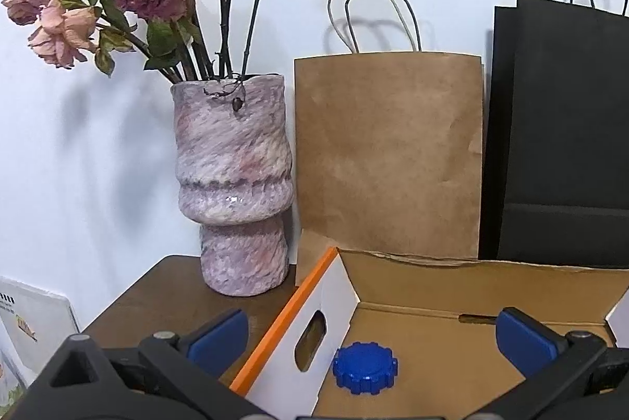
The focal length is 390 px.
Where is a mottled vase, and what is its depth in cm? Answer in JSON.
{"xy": [234, 150], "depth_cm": 36.2}
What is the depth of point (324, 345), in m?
0.319
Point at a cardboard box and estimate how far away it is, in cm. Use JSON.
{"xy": [431, 310], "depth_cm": 40.2}
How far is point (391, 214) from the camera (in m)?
0.418
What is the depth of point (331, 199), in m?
0.437
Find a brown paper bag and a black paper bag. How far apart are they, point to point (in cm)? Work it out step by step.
Brown paper bag: at (388, 126), depth ≈ 40.1 cm
Black paper bag: at (602, 103), depth ≈ 32.1 cm
Gap in the image plane ≈ 20.8 cm
Depth gap = 40.1 − 32.1 = 8.0 cm
Distance = √(gap in the image plane² + depth gap²) = √(20.8² + 8.0²) = 22.3 cm
